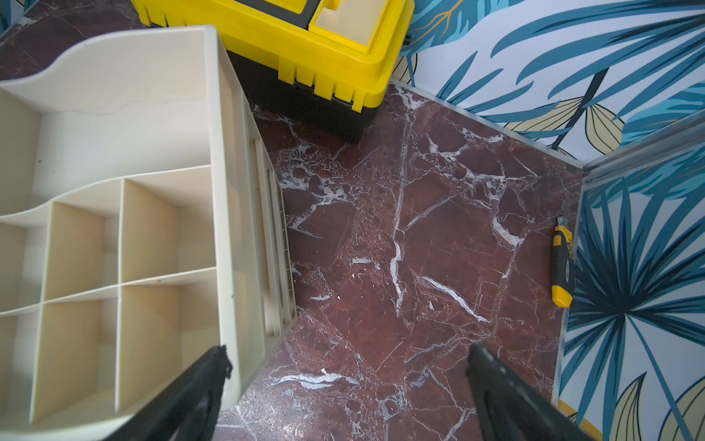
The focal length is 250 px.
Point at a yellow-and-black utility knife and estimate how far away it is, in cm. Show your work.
Pixel: (563, 264)
Endpoints: (562, 216), (562, 308)
Apparent size = 308 - 216 = 92 px
Real size: about 16.1 cm
Distance from the camera = focal length * real size / apparent size = 250 * 16.1 / 92 = 43.8 cm
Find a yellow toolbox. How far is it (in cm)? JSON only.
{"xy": [324, 46], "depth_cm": 29.6}
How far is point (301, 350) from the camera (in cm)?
37.9
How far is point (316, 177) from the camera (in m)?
0.447
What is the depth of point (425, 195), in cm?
46.0
